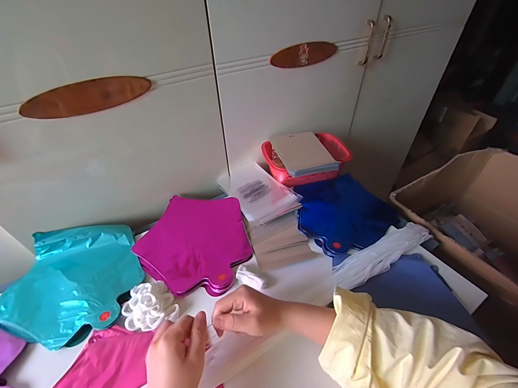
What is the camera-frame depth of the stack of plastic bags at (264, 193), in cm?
61.7
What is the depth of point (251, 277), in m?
0.433
